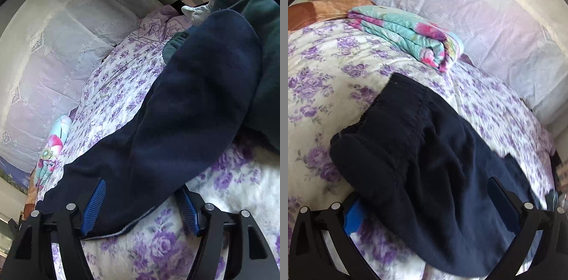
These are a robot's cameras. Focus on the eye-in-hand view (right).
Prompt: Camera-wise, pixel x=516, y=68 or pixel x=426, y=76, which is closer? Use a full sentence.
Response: Out of pixel x=516, y=68 and pixel x=426, y=76, closest to the camera is pixel x=426, y=76.

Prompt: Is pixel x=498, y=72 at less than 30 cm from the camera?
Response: no

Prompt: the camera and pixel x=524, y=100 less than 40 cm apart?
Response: no

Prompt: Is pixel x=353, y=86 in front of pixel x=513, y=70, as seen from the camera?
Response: yes

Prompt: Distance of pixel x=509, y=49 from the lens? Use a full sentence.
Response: Pixel x=509, y=49 appears at a camera distance of 50.9 cm.

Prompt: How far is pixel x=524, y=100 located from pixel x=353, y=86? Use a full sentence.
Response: Measured point to point, pixel x=524, y=100 and pixel x=353, y=86 are 88.9 cm apart.

